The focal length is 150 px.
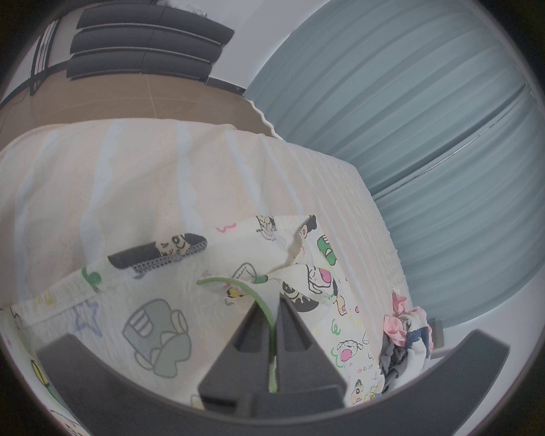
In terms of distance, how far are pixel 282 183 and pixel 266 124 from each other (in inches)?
57.00

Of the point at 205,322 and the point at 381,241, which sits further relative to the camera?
the point at 381,241

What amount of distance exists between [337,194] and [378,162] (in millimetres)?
854

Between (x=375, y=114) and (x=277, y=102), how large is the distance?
34.81 inches

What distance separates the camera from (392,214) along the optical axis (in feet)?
3.013

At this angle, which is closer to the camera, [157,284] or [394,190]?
[157,284]

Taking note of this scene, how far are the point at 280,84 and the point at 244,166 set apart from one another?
1494 mm

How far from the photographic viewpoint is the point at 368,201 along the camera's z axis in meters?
0.671

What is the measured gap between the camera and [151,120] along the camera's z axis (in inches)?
4.83

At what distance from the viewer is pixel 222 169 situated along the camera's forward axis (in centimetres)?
16.0

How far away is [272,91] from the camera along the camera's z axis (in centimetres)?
116.8

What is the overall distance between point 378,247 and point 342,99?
3.646ft

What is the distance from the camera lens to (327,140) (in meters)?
1.078

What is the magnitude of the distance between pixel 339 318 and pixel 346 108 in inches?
51.12

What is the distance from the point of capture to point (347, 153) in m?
1.012

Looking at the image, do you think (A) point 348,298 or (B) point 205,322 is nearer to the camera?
(B) point 205,322

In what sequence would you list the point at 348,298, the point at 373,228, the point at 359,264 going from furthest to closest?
the point at 373,228 → the point at 359,264 → the point at 348,298

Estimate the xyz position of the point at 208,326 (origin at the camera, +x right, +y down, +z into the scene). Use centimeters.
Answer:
(-4.5, 7.8, 8.5)

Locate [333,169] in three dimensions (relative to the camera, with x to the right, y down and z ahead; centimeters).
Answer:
(21.2, -16.9, 47.4)

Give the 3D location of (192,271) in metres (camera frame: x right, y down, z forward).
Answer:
(-0.059, 0.040, 0.097)

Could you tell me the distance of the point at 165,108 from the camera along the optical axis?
2.113 feet

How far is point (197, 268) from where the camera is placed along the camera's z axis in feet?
0.330

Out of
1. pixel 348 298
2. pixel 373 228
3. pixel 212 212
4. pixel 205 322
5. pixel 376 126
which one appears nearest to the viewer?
pixel 205 322
